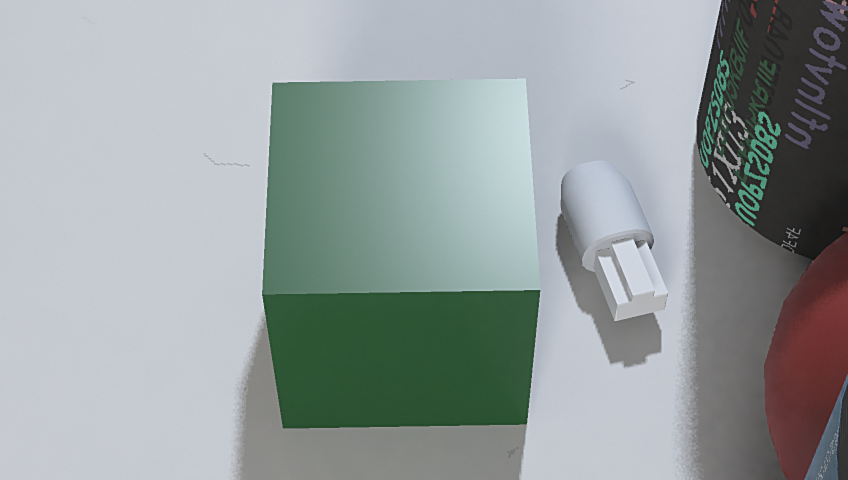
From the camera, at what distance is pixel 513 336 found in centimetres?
31.6

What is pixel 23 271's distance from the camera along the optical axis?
1.208 feet

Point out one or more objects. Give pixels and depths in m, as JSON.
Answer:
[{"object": "plug", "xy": [613, 238], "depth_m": 0.356}]

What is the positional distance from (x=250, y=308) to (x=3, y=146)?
0.254 ft

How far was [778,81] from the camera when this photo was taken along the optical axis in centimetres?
32.9

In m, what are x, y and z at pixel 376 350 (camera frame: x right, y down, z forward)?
(-0.009, 0.022, 0.319)

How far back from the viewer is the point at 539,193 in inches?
14.98

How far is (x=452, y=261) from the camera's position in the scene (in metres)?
0.306

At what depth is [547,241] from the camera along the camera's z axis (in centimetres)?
37.2

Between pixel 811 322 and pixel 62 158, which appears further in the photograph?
pixel 62 158

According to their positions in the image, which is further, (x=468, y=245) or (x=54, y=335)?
(x=54, y=335)

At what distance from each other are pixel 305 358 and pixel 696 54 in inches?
5.60

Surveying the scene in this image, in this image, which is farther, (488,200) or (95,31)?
(95,31)

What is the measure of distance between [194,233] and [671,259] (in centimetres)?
10.9

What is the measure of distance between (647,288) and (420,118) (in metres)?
0.064

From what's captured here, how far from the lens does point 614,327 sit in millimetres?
359

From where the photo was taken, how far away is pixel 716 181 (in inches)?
14.61

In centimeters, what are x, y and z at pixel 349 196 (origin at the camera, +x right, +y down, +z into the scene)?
(-1.4, -0.8, 31.5)
